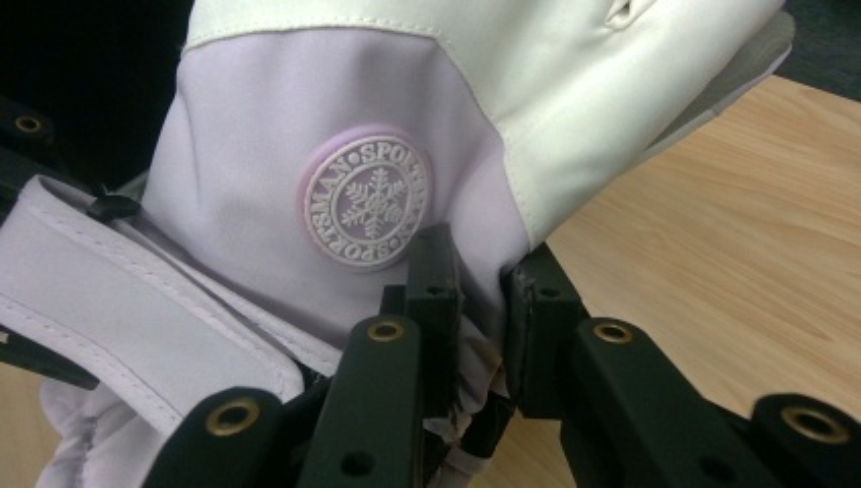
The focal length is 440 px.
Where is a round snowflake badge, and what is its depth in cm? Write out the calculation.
Location: (368, 186)
Edges: (331, 257), (403, 139)
Apparent size = √((403 - 331)² + (257 - 139)²) = 138 px
Physical size ≈ 2.9 cm
Depth = focal length · physical size / apparent size = 440 · 2.9 / 138 = 9.2 cm
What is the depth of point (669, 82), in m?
0.083
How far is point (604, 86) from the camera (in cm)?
8.4
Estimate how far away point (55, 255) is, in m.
0.083
